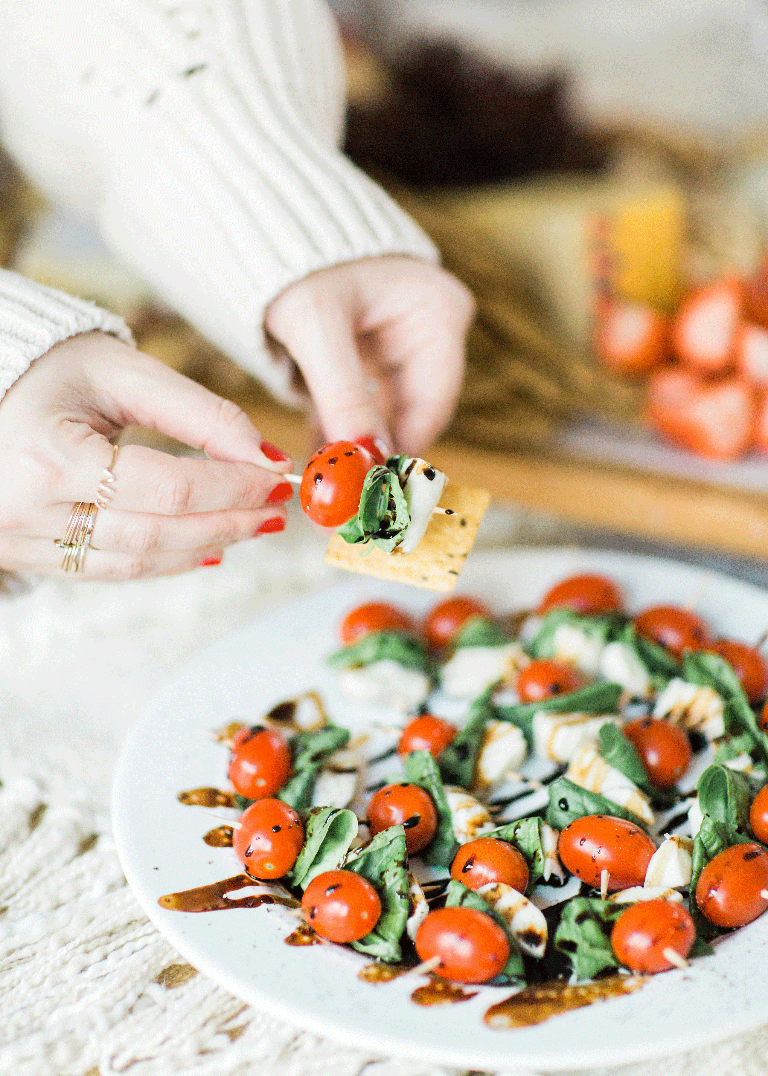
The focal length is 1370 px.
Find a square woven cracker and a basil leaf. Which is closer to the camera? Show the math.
Square woven cracker: pixel (429, 551), depth ≈ 43.2 cm
Basil leaf: pixel (388, 889), depth ≈ 37.8 cm
Depths: 37.8 < 43.2
Answer: basil leaf
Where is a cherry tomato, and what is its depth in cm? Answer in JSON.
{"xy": [606, 850], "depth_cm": 38.6}
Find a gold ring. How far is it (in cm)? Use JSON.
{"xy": [78, 536], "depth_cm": 40.0}
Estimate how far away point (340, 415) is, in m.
0.442
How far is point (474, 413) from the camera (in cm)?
61.9
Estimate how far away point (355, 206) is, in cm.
47.4
